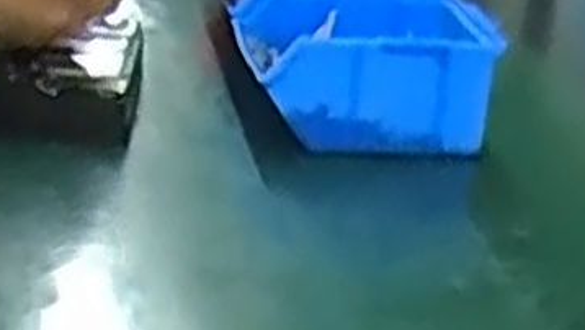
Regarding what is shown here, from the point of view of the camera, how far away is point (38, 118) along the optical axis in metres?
0.674

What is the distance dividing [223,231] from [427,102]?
15.7 centimetres

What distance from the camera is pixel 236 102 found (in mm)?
751

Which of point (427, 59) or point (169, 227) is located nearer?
point (169, 227)

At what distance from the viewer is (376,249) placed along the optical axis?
58.9 cm

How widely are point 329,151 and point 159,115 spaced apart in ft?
0.345

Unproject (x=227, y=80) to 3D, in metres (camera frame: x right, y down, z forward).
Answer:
(-0.038, -0.049, 0.778)

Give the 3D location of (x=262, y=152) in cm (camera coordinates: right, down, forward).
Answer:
(-1.6, -0.6, 70.3)

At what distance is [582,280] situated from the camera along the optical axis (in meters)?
0.572

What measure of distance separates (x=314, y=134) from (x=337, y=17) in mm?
108

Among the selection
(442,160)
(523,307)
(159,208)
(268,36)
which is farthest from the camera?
(268,36)

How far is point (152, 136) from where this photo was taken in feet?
2.345

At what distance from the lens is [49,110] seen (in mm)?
679

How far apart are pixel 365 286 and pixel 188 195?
122 mm

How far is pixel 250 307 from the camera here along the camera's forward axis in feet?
1.713

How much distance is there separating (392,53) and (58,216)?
0.192 metres

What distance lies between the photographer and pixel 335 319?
0.523m

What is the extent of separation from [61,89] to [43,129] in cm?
2.3

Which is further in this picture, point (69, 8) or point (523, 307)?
point (69, 8)

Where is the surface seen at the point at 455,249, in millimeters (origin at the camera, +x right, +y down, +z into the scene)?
(74, 38, 593)

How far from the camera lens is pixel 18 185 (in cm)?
65.7

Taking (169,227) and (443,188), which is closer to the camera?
(169,227)

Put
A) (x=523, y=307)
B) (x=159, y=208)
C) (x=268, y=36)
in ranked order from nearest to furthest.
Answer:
(x=523, y=307) < (x=159, y=208) < (x=268, y=36)
